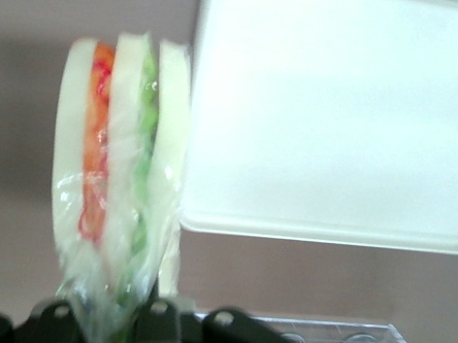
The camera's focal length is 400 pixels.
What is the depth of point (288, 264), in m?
0.463
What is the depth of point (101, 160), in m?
0.141
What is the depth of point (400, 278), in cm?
48.5
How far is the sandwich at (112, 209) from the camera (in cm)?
14.1
